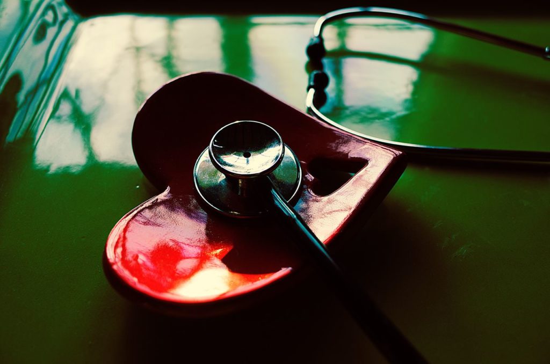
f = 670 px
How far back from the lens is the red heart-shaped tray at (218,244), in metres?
about 0.271 m
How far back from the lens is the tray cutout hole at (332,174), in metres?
about 0.317 m
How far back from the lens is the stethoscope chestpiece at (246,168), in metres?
about 0.268 m
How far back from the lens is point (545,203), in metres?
about 0.323 m
